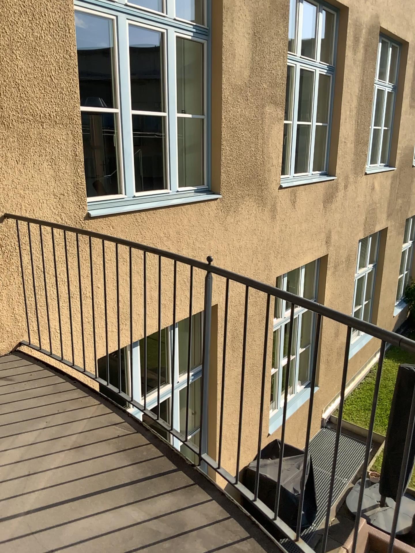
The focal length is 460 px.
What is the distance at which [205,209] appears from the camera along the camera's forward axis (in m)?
4.85

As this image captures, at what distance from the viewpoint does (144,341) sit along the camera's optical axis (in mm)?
2391

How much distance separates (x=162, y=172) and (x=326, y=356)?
3404 millimetres

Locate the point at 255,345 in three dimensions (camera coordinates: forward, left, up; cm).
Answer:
(187, -19, -29)

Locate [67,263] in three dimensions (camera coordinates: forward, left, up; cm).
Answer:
(369, 113, 9)

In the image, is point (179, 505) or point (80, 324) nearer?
point (179, 505)

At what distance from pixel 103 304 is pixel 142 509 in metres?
2.27

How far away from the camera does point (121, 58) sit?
3939 mm

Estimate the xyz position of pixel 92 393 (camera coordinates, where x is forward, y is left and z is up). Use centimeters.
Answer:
(287, 72, -74)

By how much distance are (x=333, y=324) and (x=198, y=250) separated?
3.42 meters

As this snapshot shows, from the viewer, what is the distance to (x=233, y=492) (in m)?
2.04

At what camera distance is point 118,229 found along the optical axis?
13.5 ft

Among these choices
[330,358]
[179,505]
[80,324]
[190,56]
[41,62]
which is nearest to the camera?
[330,358]

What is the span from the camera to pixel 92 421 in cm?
260

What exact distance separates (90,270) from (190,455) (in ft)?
6.69

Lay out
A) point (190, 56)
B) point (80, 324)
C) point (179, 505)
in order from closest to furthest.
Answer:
point (179, 505)
point (80, 324)
point (190, 56)

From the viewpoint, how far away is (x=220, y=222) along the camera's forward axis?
4.91 metres

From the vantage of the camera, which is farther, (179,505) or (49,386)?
(49,386)

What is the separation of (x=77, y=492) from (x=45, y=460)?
304mm

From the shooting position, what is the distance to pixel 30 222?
337cm

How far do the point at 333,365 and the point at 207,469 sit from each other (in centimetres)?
102

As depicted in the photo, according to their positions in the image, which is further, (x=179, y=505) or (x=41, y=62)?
(x=41, y=62)

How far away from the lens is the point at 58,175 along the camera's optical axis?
11.4ft
